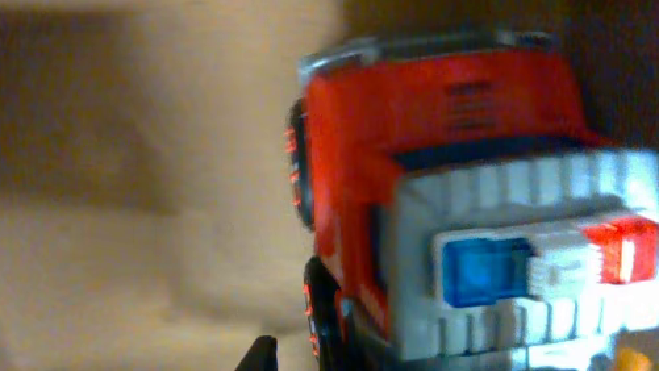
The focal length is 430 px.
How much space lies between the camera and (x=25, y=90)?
0.363 ft

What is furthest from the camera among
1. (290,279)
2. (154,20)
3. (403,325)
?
(290,279)

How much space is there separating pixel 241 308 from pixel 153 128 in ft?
0.203

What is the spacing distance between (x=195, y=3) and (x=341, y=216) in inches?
2.78

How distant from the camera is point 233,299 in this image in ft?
0.438

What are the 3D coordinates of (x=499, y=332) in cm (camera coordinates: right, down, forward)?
(2.8, 2.4, 7.2)

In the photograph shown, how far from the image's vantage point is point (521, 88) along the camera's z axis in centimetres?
8.1

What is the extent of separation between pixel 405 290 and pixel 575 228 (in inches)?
1.09

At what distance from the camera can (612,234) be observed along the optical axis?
6.8cm

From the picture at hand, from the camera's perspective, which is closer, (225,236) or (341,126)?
(341,126)

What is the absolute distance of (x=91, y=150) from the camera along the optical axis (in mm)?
117

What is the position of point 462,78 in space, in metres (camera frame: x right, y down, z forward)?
(0.024, -0.019, 0.080)

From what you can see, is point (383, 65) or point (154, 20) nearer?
point (383, 65)

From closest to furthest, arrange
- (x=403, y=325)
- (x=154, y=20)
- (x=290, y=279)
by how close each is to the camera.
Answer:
(x=403, y=325)
(x=154, y=20)
(x=290, y=279)

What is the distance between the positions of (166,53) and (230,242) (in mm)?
56

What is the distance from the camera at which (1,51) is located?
0.108 m

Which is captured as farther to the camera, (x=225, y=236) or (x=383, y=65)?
(x=225, y=236)

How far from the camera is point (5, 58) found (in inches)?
4.26

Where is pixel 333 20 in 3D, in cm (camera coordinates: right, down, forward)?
(0.1, -4.3, 11.5)

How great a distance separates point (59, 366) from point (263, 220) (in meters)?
0.086

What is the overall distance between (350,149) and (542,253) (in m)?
0.036

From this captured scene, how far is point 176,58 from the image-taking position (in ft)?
0.370

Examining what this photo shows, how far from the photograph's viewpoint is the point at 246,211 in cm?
12.6
